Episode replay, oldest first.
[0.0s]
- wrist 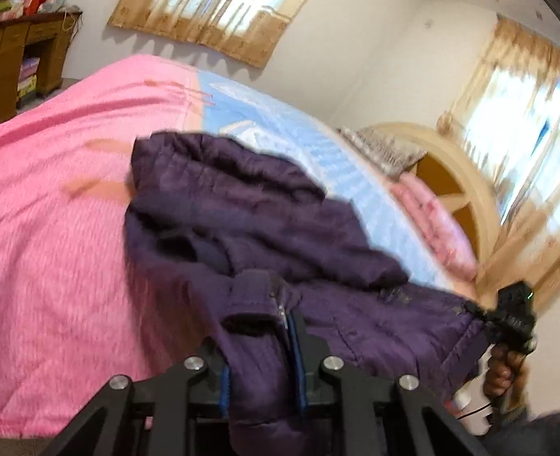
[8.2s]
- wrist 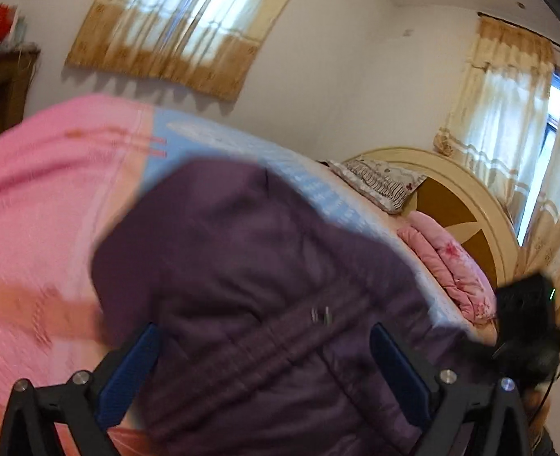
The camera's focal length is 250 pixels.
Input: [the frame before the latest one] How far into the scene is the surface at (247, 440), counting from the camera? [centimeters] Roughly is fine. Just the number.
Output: 7
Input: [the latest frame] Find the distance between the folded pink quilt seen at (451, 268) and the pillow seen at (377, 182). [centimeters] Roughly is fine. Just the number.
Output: 88
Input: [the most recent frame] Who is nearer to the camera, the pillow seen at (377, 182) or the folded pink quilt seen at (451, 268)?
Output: folded pink quilt
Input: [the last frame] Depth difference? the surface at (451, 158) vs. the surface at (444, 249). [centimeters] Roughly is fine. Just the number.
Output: 48
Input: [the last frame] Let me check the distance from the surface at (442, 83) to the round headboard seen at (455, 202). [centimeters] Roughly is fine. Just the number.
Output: 98
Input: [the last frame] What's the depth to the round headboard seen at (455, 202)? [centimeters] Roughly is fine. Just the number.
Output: 126
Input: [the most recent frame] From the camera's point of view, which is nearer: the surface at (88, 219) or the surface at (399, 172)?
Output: surface at (88, 219)
